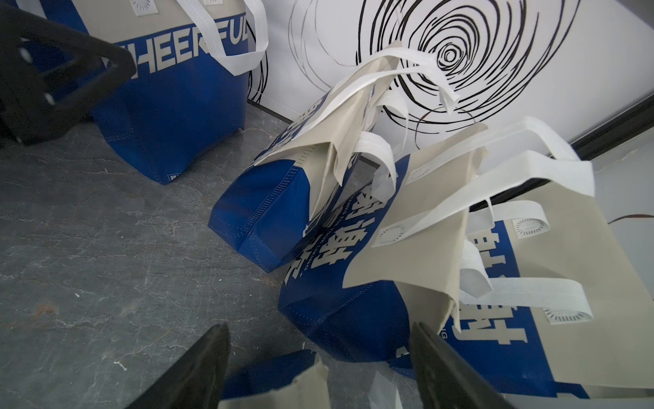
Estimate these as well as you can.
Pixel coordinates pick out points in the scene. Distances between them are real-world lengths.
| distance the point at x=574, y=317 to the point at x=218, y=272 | 39 cm. |
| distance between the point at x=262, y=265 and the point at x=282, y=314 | 7 cm. |
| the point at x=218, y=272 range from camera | 32 cm. |
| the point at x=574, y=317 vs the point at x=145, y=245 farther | The point at x=145, y=245. |
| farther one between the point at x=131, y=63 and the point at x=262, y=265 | The point at x=262, y=265. |
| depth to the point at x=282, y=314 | 33 cm. |
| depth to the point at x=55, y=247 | 28 cm. |
